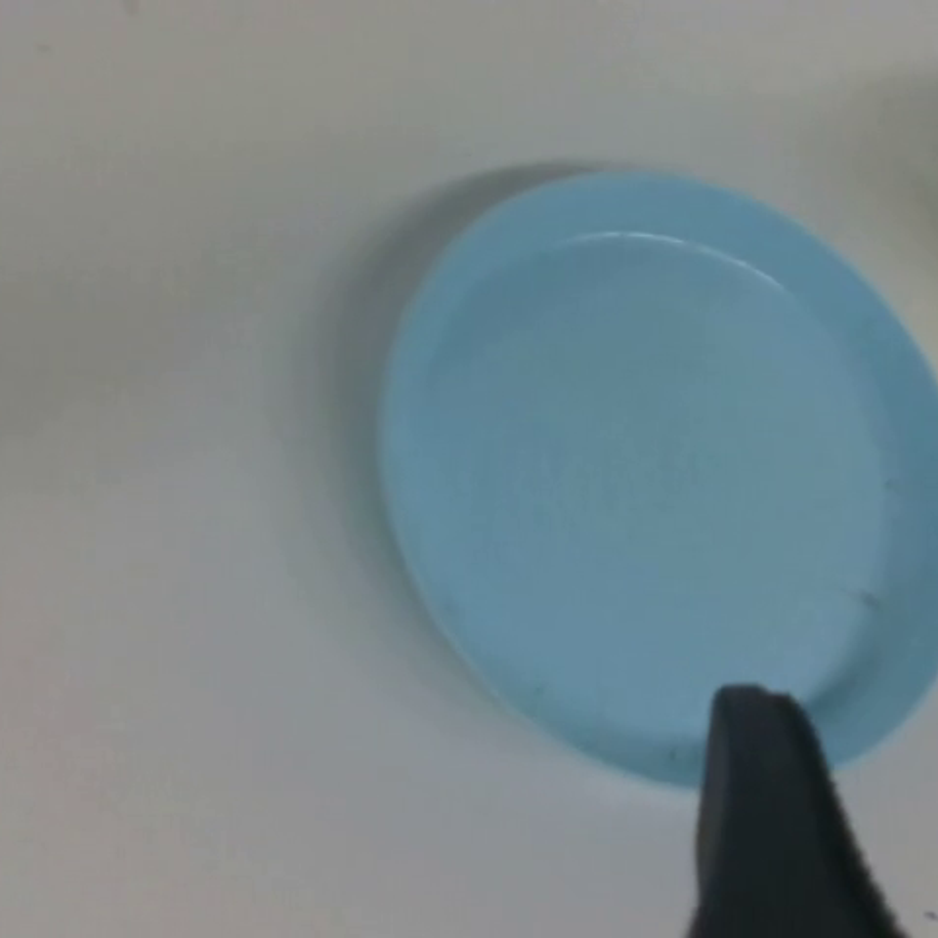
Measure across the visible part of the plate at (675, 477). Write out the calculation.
True span ≈ 16.5 cm
Opposite edges: (627, 172), (709, 699)
Span in the image = √((709 − 627)² + (699 − 172)²) = 533 px
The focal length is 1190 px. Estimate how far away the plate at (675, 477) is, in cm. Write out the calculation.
Distance from the camera = focal length × true span / span in the image = 1190 × 16.5 / 533 = 36.8 cm
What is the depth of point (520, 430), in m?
0.33
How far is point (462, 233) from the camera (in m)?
0.35
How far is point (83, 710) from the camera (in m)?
0.26
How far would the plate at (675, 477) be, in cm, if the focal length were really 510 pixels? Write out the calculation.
Distance from the camera = focal length × true span / span in the image = 510 × 16.5 / 533 = 15.8 cm
